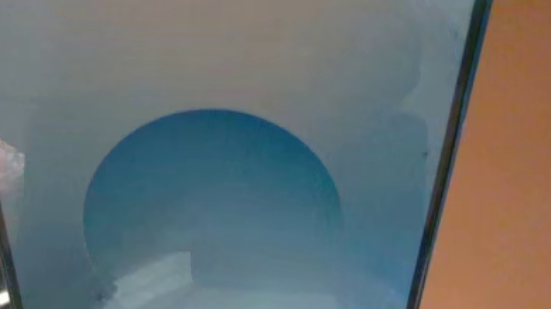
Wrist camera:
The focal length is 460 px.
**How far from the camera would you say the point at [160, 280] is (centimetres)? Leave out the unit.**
7.9

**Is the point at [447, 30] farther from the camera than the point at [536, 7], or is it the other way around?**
point at [536, 7]

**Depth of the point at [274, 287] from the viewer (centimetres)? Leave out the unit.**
8.2

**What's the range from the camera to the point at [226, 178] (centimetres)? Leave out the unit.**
7.4

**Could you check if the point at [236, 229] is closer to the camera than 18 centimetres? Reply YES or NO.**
YES.

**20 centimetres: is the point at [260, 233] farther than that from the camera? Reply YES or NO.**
NO.

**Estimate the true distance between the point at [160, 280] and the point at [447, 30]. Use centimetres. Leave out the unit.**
6.1

